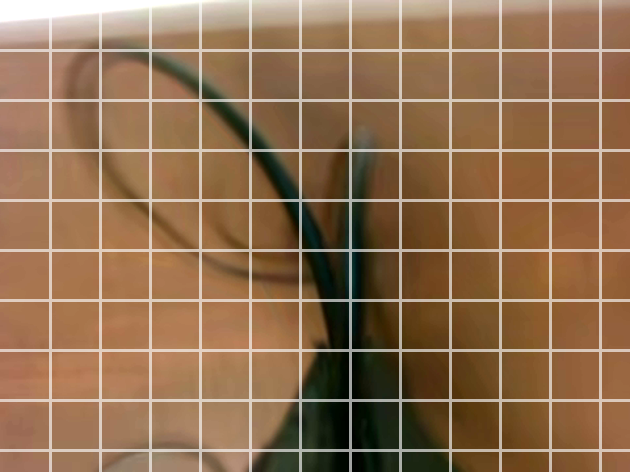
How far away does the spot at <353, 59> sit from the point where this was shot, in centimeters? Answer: 43.5
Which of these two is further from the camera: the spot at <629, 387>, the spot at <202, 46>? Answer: spot at <202, 46>
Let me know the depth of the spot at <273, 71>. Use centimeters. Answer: 42.6
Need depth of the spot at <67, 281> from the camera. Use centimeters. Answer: 33.1
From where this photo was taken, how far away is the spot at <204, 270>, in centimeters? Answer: 33.5
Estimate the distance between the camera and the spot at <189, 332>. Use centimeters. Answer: 31.5
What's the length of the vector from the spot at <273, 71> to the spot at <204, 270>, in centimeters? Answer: 21.6
